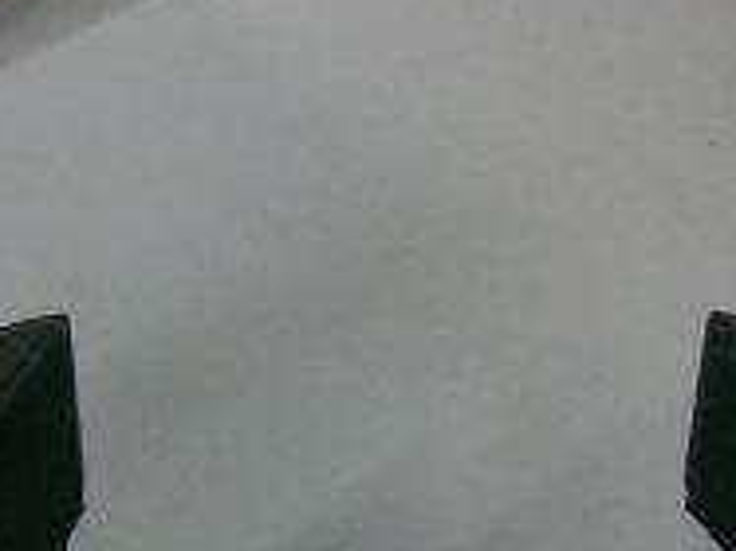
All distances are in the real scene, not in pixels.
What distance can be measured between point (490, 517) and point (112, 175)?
0.353 ft

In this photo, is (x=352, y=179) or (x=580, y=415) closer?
(x=580, y=415)

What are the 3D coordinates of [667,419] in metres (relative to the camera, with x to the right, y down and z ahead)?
(0.050, 0.024, 0.145)

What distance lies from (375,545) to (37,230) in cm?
9.6

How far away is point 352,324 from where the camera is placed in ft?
0.520

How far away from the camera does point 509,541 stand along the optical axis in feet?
0.436

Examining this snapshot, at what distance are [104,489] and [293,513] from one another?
0.032m

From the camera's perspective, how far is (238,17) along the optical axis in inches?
8.48

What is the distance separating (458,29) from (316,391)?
10.4 cm

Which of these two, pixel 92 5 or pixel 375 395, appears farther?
pixel 92 5

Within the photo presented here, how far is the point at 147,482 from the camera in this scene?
140mm

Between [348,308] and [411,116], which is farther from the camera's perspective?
[411,116]

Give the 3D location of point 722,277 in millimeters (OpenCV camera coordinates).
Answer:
(65, 1, 163)

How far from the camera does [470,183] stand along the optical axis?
179mm

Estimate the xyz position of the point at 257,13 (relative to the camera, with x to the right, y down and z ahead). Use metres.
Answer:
(-0.028, -0.066, 0.217)

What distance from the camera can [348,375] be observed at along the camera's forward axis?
0.152 meters

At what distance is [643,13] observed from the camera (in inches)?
8.32

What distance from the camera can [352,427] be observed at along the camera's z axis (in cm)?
14.6

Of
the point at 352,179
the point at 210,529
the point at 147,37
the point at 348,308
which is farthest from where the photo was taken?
the point at 147,37

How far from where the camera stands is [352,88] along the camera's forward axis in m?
0.198

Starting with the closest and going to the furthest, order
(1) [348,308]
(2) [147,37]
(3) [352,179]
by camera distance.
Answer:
(1) [348,308] → (3) [352,179] → (2) [147,37]

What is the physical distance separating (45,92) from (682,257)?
146mm
